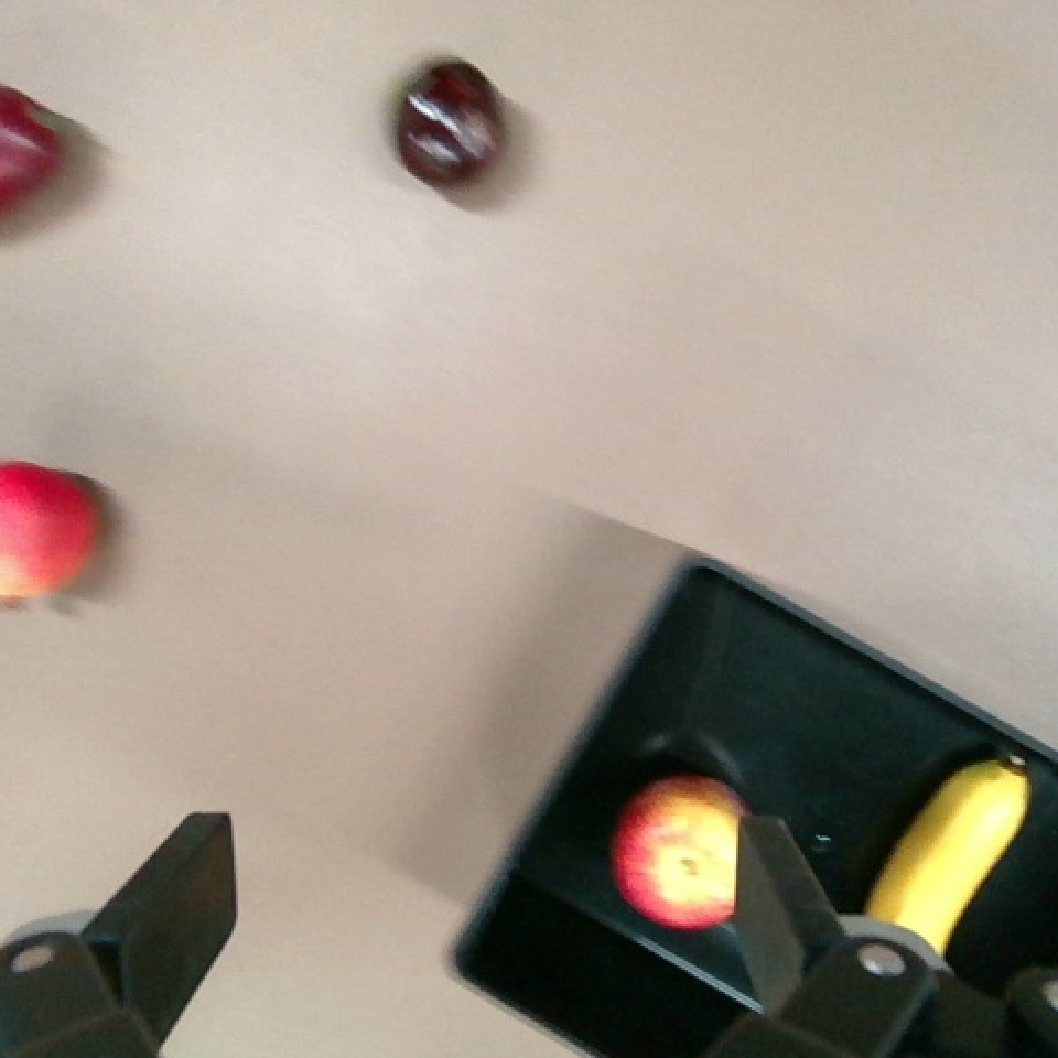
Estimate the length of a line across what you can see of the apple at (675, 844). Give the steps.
True span ~ 7.6 cm
Endpoints: (666, 925), (684, 774)
Apparent span = sqrt((684 - 666)**2 + (925 - 774)**2) = 152 px
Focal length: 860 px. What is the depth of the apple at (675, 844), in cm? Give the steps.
Distance = focal length * true span / apparent span = 860 * 7.6 / 152 = 43.0 cm
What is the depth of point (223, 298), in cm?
49.5
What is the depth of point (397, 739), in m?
0.516
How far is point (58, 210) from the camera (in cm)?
50.3
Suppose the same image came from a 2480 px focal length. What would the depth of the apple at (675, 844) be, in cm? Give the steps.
Distance = focal length * true span / apparent span = 2480 * 7.6 / 152 = 124.0 cm
